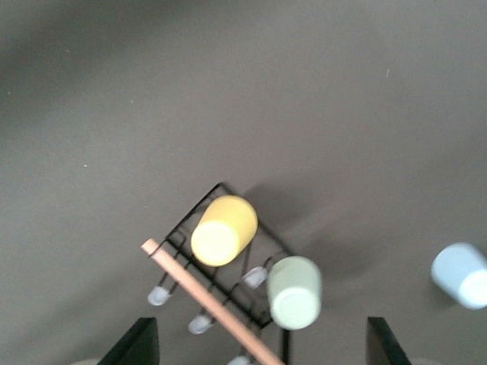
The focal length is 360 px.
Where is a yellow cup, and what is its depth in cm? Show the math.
Pixel: (226, 228)
Endpoints: (202, 217), (245, 245)
Span in the image = √((245 - 202)² + (245 - 217)²) = 51 px
Real span ≈ 6.3 cm
Depth = focal length · real span / span in the image = 360 · 6.3 / 51 = 44.5 cm
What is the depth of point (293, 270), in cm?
47.6
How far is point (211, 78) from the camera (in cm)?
52.1
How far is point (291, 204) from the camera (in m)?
0.565
